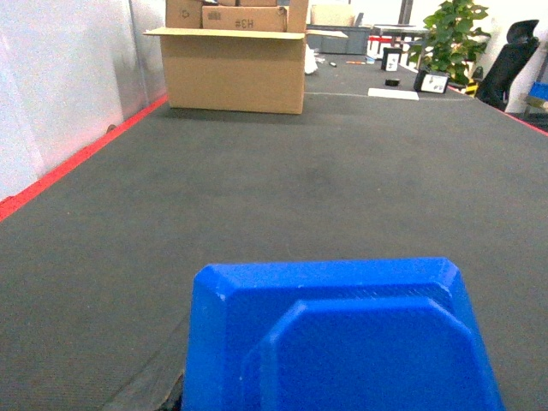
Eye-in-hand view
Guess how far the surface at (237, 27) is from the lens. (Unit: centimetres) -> Roughly 107.4 cm from the viewpoint.
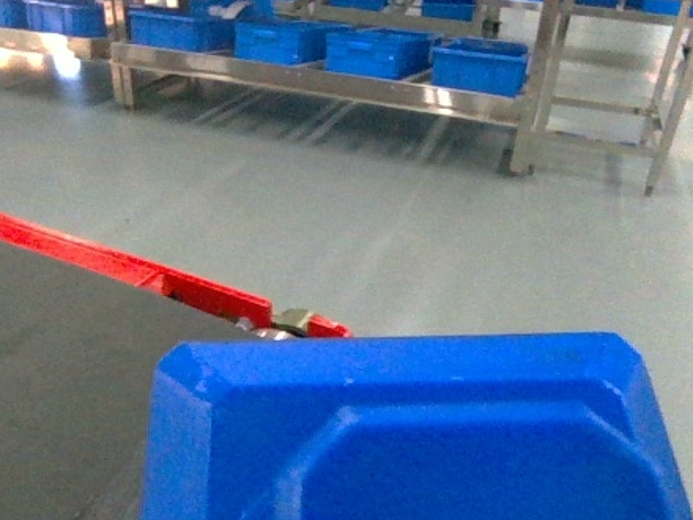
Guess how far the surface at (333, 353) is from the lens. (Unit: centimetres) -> Roughly 6.7 cm from the viewpoint.
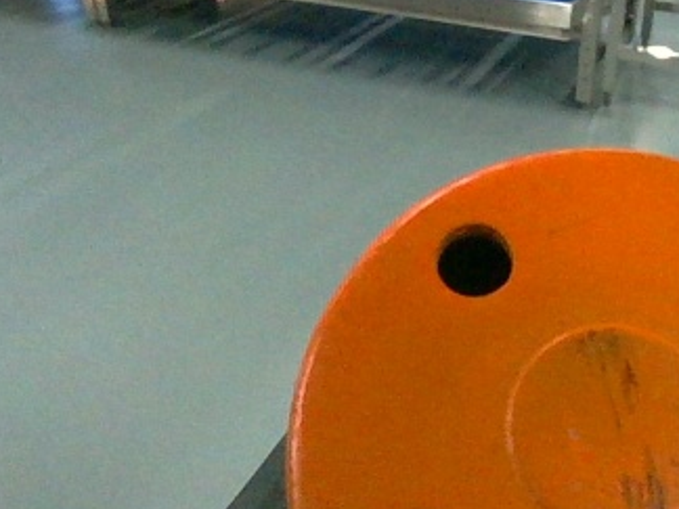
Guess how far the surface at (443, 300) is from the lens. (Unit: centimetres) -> Roughly 7.9 cm from the viewpoint.
